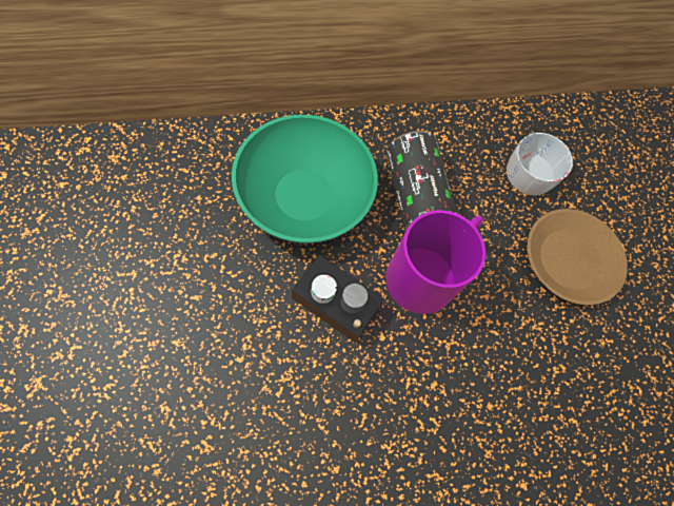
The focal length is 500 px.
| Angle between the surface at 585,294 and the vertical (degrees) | 55 |
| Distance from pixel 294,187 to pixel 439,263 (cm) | 20.9 |
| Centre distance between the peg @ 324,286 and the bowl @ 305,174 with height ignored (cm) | 14.2 |
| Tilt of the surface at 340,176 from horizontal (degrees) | 36 |
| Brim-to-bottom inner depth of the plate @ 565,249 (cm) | 1.4 |
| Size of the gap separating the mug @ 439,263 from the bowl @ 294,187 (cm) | 5.2 |
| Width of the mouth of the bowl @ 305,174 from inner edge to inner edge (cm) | 16.5 |
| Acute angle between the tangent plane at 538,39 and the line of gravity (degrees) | 0 |
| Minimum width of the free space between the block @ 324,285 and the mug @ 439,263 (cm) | 2.0 |
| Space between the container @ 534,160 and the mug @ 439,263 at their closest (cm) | 11.3 |
